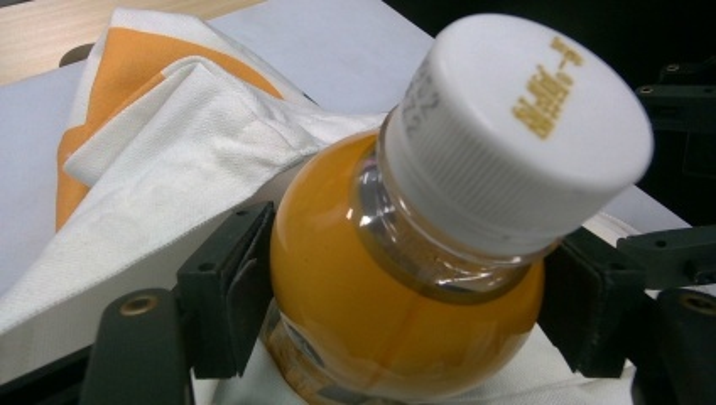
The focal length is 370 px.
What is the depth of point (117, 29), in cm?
15.2
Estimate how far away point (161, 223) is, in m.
0.103
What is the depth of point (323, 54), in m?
0.299
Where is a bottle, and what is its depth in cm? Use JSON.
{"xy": [428, 210], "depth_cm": 4.3}
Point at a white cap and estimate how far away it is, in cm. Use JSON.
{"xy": [517, 145], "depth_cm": 3.8}
